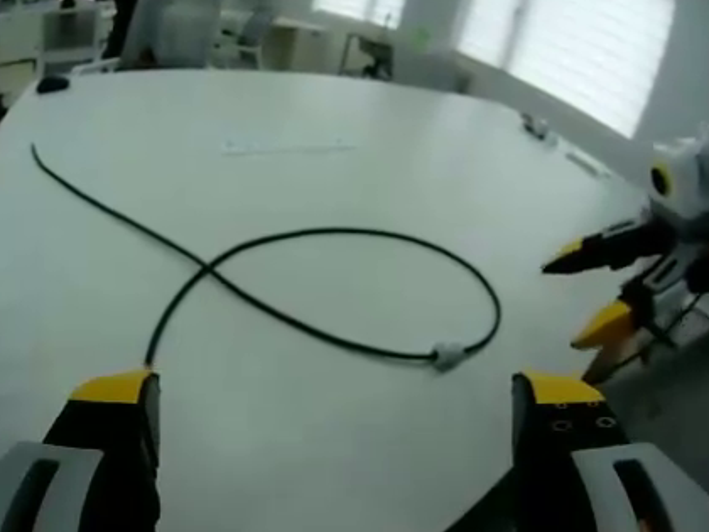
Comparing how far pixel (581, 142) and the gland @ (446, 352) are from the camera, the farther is pixel (581, 142).
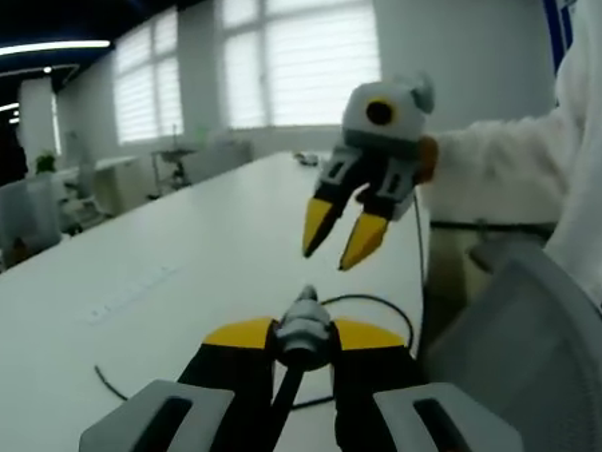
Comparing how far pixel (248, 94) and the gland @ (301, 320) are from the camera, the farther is pixel (248, 94).
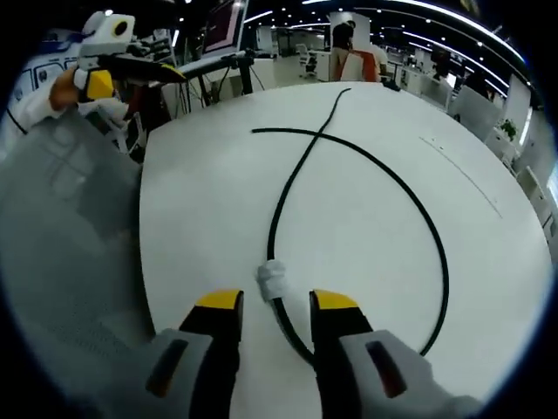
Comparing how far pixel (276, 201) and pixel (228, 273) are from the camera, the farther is pixel (276, 201).
